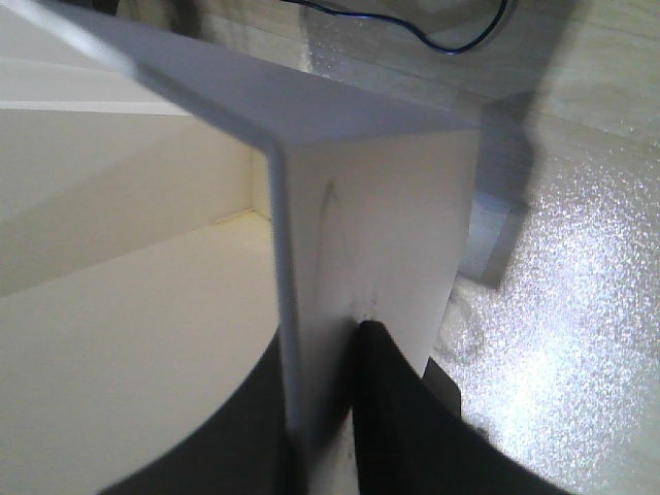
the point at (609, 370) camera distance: 25.9 in.
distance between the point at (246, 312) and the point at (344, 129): 12.1 in.
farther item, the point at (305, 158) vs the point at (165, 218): The point at (165, 218).
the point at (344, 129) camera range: 3.8 in.
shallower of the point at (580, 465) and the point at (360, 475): The point at (360, 475).
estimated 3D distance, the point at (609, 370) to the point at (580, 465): 5.4 in.
